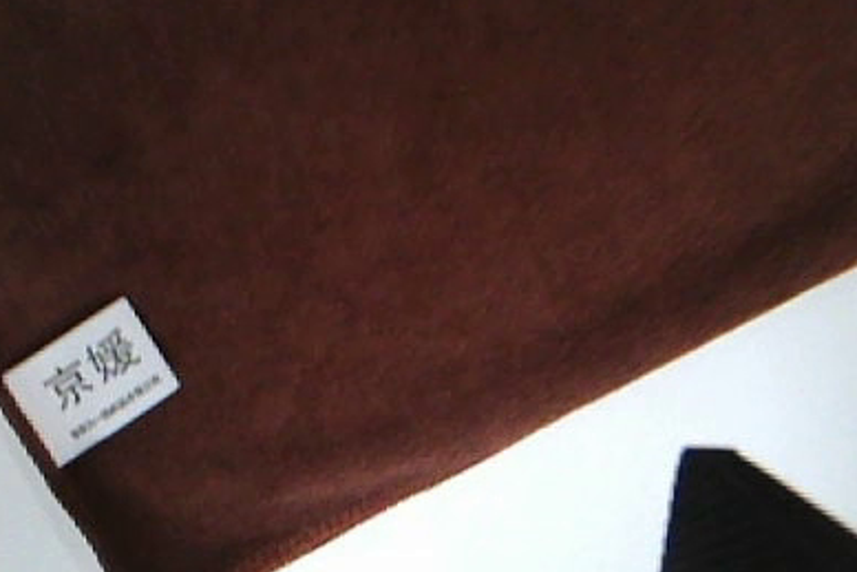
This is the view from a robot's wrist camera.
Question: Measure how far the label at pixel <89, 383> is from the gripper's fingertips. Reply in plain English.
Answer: 0.16 meters.

